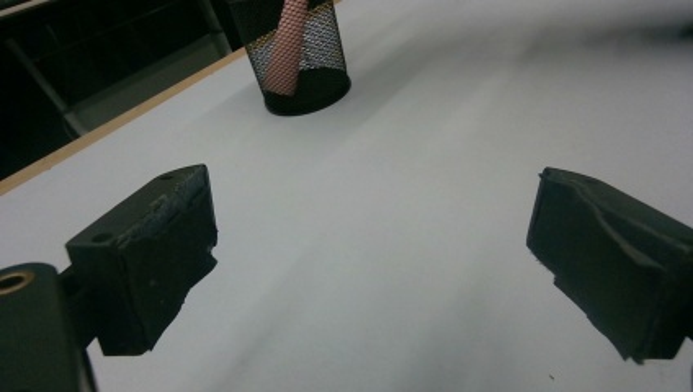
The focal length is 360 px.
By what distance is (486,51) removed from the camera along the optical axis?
33.3 centimetres

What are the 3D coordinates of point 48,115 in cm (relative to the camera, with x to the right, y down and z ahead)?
(-110.0, -29.9, 129.7)

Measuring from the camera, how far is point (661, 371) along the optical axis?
0.118m

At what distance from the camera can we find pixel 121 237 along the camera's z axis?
0.065 m

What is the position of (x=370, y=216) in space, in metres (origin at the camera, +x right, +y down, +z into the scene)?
(0.013, 0.011, 0.202)

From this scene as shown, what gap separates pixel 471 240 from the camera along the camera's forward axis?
0.175 m

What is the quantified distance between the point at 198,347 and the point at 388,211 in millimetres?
117

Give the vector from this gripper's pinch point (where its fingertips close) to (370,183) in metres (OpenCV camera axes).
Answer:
(0.005, -0.010, 0.113)

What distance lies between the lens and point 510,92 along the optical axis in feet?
0.887

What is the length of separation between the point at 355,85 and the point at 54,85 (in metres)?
1.492

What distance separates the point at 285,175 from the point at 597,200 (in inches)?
7.93

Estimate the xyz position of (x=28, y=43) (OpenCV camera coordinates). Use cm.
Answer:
(-110.0, -53.0, 122.0)

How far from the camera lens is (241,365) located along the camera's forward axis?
0.496 feet

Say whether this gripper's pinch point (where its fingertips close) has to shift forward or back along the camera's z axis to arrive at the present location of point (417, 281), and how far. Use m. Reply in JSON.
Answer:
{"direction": "forward", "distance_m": 0.052}

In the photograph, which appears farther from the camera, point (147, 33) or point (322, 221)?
point (147, 33)

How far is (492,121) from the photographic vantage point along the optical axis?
247 mm

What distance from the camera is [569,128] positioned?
22.4cm

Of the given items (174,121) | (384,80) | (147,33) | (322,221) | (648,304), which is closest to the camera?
(648,304)

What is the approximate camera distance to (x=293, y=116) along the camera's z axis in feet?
1.025

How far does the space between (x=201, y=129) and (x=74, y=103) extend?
4.707 ft

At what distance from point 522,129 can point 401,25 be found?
26.5 centimetres

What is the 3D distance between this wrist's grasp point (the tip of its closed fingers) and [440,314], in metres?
0.068

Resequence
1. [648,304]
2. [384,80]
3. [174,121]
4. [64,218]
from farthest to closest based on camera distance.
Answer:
[174,121], [384,80], [64,218], [648,304]

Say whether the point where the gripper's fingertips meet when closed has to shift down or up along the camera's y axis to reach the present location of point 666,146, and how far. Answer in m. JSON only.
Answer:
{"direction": "up", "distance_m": 0.030}

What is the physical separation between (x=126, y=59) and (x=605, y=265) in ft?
6.003

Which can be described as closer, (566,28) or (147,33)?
(566,28)

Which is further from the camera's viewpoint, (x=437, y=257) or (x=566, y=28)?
(x=566, y=28)
